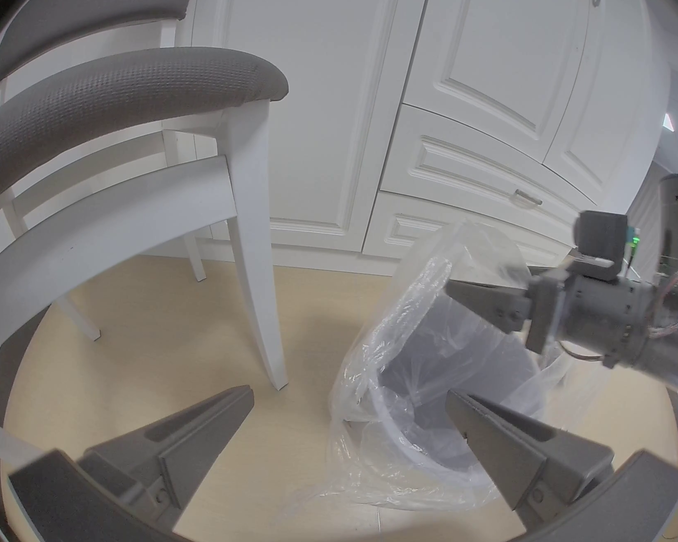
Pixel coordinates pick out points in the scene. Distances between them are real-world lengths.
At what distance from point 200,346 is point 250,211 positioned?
40.1cm

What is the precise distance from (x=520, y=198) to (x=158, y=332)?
3.097 ft

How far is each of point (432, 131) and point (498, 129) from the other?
0.515ft

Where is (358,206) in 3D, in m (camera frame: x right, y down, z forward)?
(0.043, -0.148, 0.480)

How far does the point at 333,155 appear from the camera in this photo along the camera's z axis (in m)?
0.403

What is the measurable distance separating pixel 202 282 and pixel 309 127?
0.461m

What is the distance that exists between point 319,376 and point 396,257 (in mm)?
369

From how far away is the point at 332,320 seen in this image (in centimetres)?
49.8

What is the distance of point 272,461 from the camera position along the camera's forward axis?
0.262m

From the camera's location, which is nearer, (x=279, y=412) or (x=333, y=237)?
(x=279, y=412)

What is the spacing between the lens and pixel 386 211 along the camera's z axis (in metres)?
0.487

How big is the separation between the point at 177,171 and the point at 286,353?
39.7cm

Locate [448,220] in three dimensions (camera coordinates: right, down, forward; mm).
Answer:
(277, -132, 499)

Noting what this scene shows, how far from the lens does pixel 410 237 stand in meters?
0.538

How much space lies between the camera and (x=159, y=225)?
9.4 cm

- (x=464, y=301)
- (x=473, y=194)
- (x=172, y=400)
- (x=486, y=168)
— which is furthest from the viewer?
(x=473, y=194)

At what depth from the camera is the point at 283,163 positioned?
411 millimetres

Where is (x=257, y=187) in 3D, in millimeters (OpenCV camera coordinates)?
(-53, -54, 130)

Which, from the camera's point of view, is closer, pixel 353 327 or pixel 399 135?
pixel 399 135

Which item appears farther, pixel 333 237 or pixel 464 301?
pixel 333 237

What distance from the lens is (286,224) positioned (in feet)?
1.675

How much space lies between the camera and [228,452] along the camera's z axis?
258 mm

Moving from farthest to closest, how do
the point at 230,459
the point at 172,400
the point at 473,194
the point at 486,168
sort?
the point at 473,194, the point at 486,168, the point at 172,400, the point at 230,459
